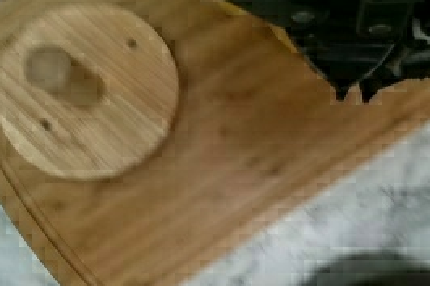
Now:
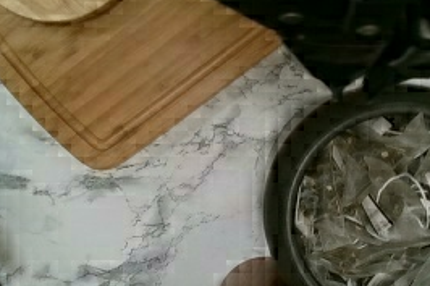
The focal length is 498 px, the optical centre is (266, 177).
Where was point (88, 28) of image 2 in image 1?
[112, 181]
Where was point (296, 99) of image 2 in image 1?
[315, 256]
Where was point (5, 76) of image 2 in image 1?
[23, 224]
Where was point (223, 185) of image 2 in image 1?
out of view
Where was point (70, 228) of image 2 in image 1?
out of view
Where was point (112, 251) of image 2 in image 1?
out of view
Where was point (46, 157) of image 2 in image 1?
out of view
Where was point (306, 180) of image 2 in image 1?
out of view
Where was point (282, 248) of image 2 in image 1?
out of view
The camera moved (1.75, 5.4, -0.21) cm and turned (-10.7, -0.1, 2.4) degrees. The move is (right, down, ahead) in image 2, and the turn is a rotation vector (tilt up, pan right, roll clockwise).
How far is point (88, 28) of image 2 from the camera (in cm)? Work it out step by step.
Match in image 1: (112, 181)
Lens distortion: small
With the camera's turn undone = (112, 181) rotated by (10.7, 0.1, -2.4) degrees = (109, 94)
Disparity in y = 94 - 28 = 66 px
Pixels from centre = 94 - 177 = -83 px
Depth = (focal length · move down - pixels from centre · move ahead) / disparity = (498 · 5.4 - (-83) · (-0.21)) / 66 = (2689.2 - 17.43) / 66 = 2671.77 / 66 = 40.5 cm
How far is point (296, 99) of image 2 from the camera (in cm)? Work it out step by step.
Match in image 1: (315, 256)
Lens distortion: small
With the camera's turn undone = (315, 256) rotated by (10.7, 0.1, -2.4) degrees = (317, 160)
Disparity in y = 160 - 99 = 61 px
Pixels from centre = 160 - 177 = -17 px
Depth = (focal length · move down - pixels from centre · move ahead) / disparity = (498 · 5.4 - (-17) · (-0.21)) / 61 = (2689.2 - 3.57) / 61 = 2685.63 / 61 = 44.0 cm
